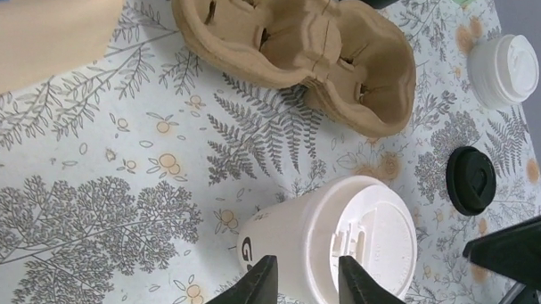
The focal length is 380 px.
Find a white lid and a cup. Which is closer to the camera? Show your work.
White lid: at (521, 54), depth ~ 49.7 cm
Cup: at (348, 219), depth ~ 20.5 cm
Comparison: 20.5 < 49.7
Closer to the camera: cup
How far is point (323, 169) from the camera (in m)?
0.36
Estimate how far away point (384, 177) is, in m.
0.40
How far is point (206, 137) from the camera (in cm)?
29.2
